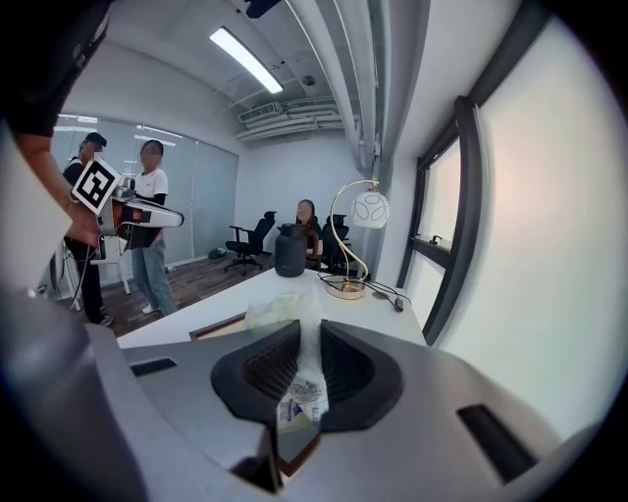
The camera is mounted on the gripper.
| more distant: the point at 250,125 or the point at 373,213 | The point at 250,125 |
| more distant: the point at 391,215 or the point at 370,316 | The point at 391,215 |
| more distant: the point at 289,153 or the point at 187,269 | The point at 289,153 |
